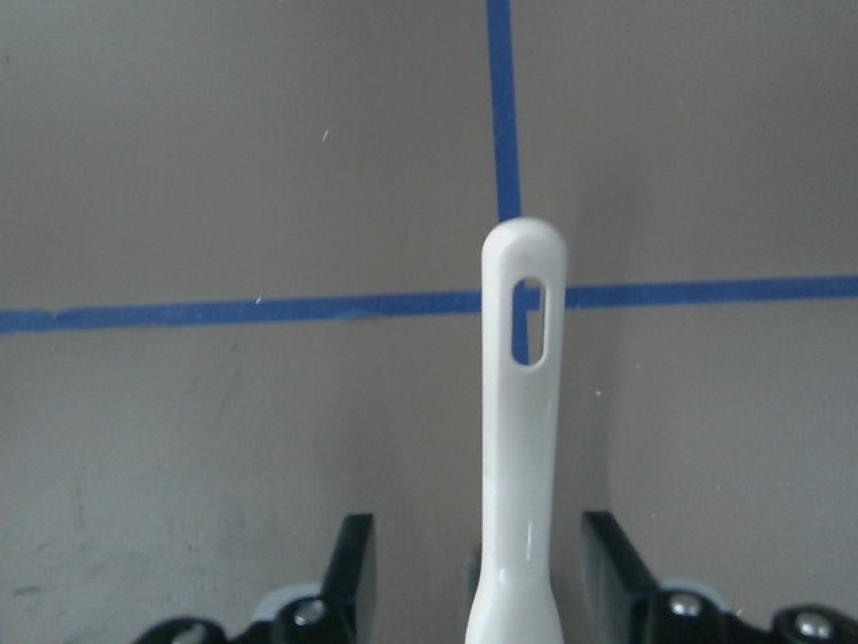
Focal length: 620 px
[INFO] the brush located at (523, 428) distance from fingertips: 2.2 inches
